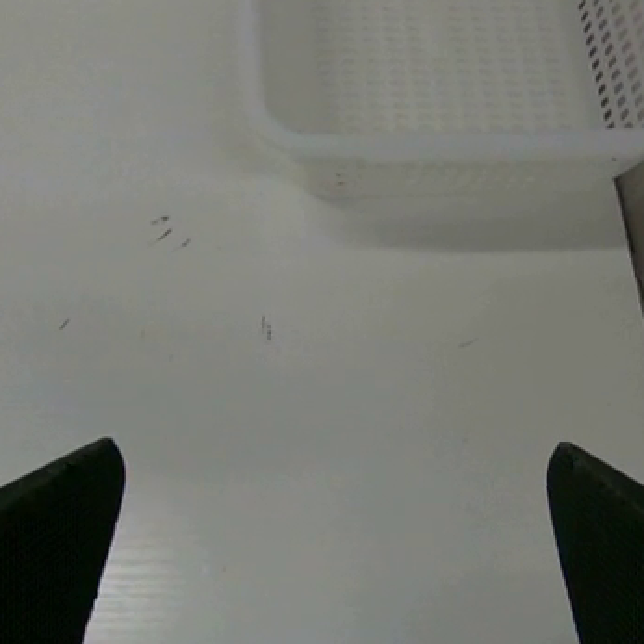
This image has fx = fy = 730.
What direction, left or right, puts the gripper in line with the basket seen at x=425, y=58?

Right.

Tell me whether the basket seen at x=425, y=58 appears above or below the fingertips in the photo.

Above.

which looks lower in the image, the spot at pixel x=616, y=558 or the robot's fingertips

The spot at pixel x=616, y=558.

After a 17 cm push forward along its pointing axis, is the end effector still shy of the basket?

Yes.

